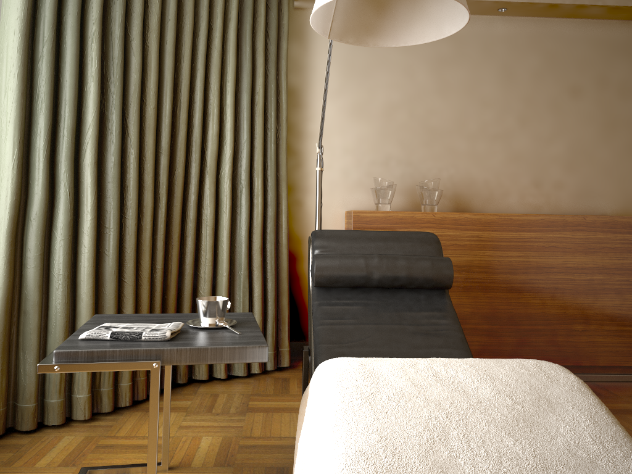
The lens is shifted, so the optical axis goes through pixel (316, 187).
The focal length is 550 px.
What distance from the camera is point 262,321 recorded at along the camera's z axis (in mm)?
2937

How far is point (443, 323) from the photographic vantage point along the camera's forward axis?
2.07 m

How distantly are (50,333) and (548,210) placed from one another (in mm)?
2853

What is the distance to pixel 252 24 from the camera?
2.99m

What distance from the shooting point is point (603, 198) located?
11.3ft

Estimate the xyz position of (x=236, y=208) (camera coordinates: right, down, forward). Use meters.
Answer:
(-0.43, 0.11, 2.93)

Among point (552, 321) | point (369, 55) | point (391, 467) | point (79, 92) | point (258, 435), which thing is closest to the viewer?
point (391, 467)

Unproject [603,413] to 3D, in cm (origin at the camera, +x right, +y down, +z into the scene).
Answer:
(58, 45, 110)

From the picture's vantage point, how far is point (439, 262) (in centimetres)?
219

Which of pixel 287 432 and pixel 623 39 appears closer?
pixel 287 432

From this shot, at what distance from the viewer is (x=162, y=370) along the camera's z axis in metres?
2.61

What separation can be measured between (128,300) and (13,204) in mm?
628

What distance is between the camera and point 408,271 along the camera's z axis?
2.16 metres

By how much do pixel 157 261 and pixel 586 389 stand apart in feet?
6.28

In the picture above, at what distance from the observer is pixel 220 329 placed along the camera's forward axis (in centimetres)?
159

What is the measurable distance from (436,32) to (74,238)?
1.65 meters

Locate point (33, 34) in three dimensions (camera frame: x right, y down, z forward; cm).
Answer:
(-114, -62, 219)

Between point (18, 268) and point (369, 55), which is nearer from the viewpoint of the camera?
point (18, 268)

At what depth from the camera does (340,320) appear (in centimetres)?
206

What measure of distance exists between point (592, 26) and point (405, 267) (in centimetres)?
238

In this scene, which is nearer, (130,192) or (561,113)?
(130,192)

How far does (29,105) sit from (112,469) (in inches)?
55.0

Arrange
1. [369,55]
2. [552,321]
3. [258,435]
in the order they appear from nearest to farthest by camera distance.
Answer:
[258,435], [552,321], [369,55]
